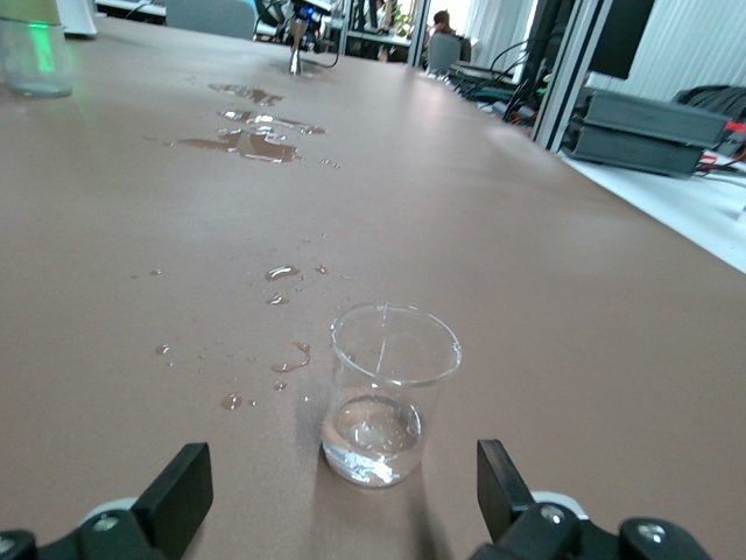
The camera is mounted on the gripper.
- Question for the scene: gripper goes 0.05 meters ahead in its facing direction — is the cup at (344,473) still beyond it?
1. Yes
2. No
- 2
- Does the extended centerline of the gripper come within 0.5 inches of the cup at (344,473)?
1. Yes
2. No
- 2
